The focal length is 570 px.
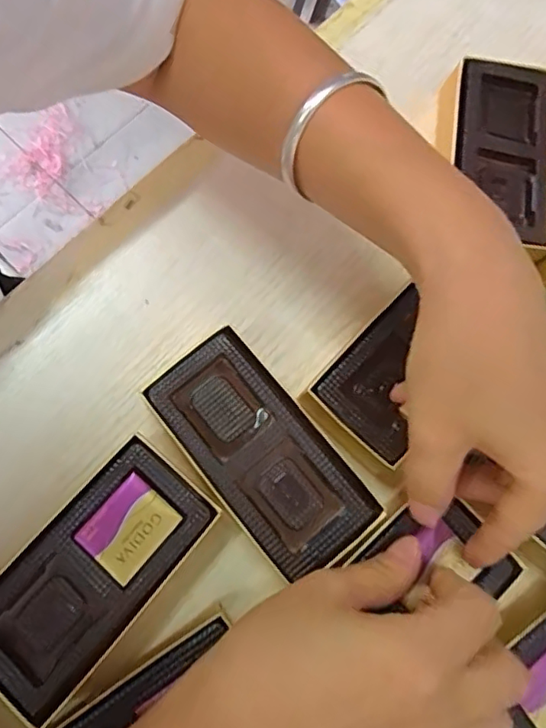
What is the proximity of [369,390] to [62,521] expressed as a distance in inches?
6.27

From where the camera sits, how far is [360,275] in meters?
0.331

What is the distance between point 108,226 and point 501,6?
0.299 m

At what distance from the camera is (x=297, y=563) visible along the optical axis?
0.862 feet

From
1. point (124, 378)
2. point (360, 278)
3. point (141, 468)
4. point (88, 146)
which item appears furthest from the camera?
point (88, 146)

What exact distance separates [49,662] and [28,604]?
0.082ft

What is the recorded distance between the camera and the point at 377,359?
295 mm

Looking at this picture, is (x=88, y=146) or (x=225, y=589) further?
(x=88, y=146)

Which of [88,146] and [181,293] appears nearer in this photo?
[181,293]

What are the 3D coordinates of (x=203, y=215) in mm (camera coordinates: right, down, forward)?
(-41, -87, 325)

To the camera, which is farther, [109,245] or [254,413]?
[109,245]

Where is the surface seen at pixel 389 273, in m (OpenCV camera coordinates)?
(0.064, -0.053, 0.332)

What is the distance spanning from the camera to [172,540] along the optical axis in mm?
258

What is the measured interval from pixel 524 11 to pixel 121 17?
290 mm

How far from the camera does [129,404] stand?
29.8 centimetres

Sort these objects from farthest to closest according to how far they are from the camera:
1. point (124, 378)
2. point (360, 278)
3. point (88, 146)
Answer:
point (88, 146)
point (360, 278)
point (124, 378)

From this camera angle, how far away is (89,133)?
1.112 meters

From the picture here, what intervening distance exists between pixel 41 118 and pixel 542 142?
1054 millimetres

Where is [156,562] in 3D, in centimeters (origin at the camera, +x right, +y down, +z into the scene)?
(-5.3, 8.7, 25.5)

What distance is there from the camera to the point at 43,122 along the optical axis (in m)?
1.092

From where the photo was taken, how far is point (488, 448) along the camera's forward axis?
22.3 centimetres

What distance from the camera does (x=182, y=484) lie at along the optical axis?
263 millimetres

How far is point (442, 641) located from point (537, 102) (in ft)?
0.947
